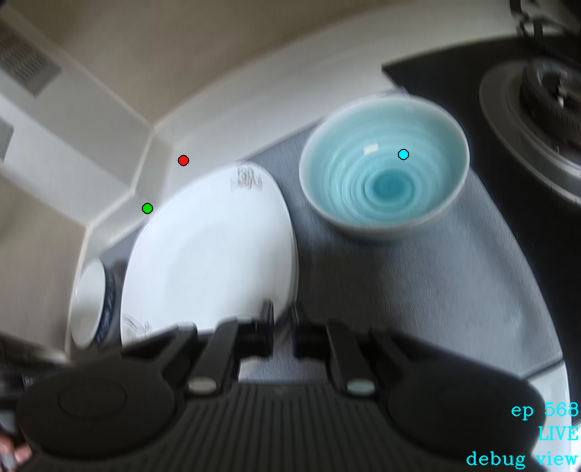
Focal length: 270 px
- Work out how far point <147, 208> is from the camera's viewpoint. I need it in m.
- 0.36 meters
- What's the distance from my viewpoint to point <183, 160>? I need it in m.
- 0.39 meters
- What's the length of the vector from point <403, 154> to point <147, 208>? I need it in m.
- 0.34 meters
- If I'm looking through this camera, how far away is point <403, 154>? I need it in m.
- 0.20 meters
